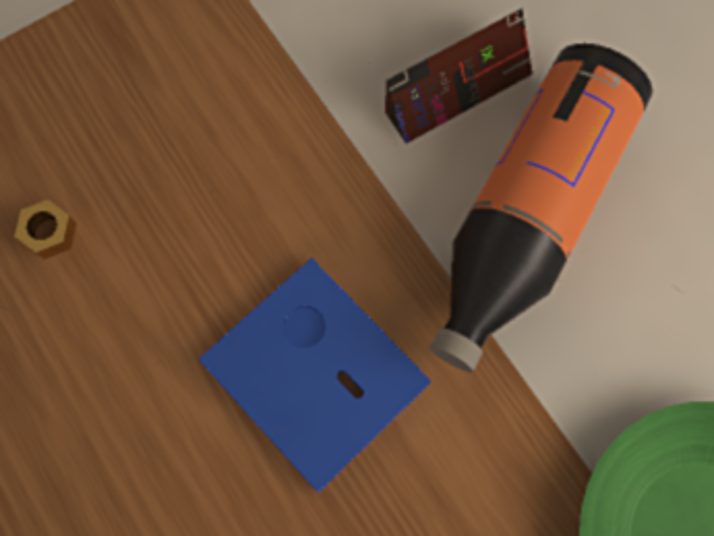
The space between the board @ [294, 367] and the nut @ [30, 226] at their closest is 0.118 m.
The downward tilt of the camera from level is 74 degrees.
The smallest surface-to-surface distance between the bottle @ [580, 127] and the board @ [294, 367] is 0.017 m.
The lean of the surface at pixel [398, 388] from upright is 90 degrees.
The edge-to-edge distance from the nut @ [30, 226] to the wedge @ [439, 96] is 0.226 m.
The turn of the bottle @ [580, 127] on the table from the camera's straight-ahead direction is 30 degrees.
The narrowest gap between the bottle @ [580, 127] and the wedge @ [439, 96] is 0.023 m.
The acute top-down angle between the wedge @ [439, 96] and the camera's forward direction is 60 degrees.
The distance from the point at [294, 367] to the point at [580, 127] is 0.234 m.
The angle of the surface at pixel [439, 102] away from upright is 32 degrees.
